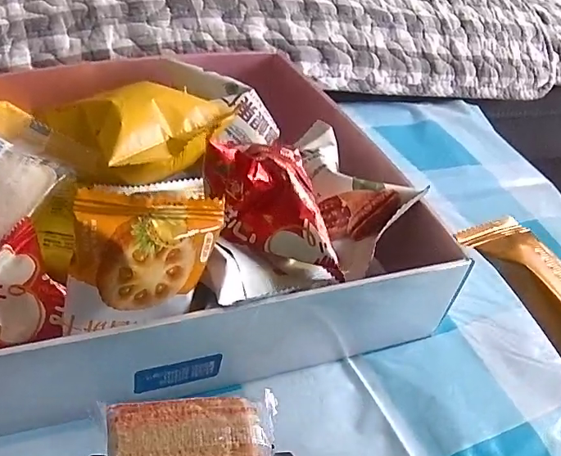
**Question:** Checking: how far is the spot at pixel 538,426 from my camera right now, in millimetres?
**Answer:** 238 millimetres

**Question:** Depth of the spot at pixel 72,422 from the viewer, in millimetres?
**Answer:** 199 millimetres

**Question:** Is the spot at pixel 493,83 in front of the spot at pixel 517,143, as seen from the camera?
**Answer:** Yes

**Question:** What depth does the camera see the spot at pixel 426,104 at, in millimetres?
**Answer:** 457 millimetres

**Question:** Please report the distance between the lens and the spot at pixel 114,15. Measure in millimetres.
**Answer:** 365 millimetres

